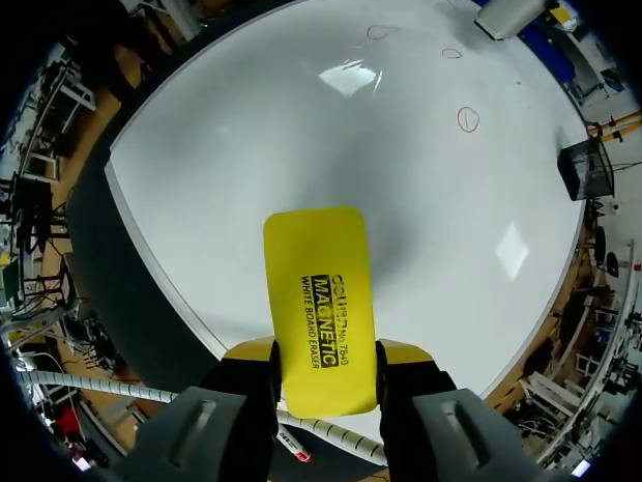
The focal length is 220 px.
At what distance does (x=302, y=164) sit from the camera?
0.17m

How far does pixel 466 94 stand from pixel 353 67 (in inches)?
5.38

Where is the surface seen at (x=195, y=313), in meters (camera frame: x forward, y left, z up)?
(0.170, 0.117, -0.066)

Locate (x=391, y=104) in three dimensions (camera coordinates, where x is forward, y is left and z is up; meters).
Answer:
(0.171, -0.066, 0.131)

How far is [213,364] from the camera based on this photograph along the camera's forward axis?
0.17 metres

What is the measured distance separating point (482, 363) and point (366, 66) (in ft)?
1.13

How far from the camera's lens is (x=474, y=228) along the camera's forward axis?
0.17 meters

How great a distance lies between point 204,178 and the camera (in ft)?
0.57

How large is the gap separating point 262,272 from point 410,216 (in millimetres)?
129

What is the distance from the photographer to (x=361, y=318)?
3.77 inches

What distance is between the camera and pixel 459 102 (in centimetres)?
17.0

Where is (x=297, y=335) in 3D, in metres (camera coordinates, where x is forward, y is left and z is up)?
(0.095, 0.011, -0.044)

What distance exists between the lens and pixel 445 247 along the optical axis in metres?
0.17

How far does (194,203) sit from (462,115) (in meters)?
0.28

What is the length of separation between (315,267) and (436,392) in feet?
0.25

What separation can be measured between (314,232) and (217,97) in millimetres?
196

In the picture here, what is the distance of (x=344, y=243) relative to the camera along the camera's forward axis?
0.10 m

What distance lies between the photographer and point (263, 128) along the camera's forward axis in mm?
173
